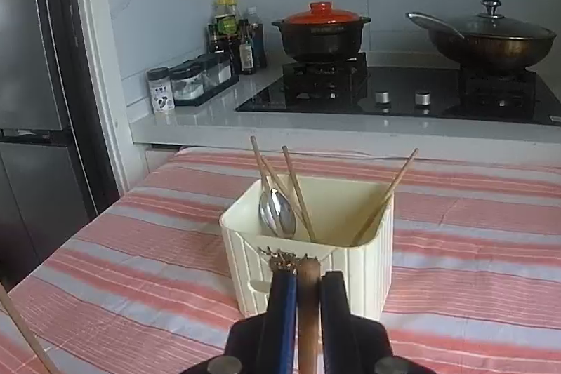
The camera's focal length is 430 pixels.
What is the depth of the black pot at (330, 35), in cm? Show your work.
Actual span ≈ 20.6 cm
Opposite edges: (280, 32), (362, 32)
Span in the image = 362 - 280 = 82 px
Depth = focal length × actual span / span in the image = 430 × 20.6 / 82 = 108.0 cm
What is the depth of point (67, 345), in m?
0.43
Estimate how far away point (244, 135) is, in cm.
89.7
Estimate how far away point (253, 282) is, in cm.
44.1
